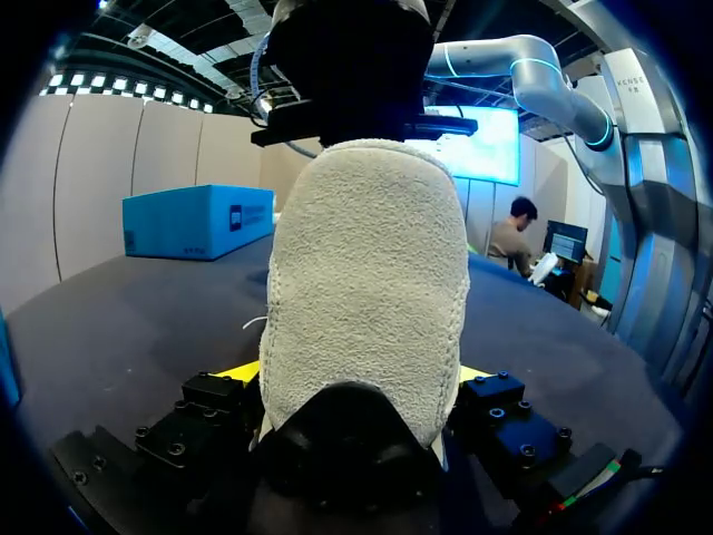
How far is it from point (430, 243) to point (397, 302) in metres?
0.020

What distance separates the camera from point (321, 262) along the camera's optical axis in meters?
0.067

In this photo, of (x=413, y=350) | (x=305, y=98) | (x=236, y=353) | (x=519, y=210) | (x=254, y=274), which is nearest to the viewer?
(x=413, y=350)

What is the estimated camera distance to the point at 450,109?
149.9 centimetres

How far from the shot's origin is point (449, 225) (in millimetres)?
68

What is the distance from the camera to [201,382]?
0.064 meters

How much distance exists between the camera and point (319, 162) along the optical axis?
0.231ft

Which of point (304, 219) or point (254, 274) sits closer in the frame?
point (304, 219)

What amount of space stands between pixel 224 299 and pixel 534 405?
30.9 centimetres

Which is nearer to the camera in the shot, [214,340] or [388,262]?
[388,262]

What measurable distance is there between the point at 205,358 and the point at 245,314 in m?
0.075

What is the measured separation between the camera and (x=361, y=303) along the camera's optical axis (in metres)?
0.064

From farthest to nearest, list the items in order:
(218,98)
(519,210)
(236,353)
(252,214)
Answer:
1. (218,98)
2. (519,210)
3. (252,214)
4. (236,353)

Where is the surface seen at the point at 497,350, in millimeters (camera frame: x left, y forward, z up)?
(-130, 178, -70)

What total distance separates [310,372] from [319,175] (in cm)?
5.9

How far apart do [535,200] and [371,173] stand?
2.722 metres

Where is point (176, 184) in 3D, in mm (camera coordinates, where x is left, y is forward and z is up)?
(1742, 1702, 870)

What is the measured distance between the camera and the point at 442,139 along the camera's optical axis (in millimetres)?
1631

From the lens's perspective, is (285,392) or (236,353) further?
(236,353)

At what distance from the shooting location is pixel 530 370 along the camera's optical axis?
0.473 ft

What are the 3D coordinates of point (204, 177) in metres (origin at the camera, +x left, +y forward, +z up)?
(1.572, 1.961, 1.000)

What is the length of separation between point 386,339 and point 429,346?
0.51 inches

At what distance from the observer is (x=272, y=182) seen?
2444 millimetres
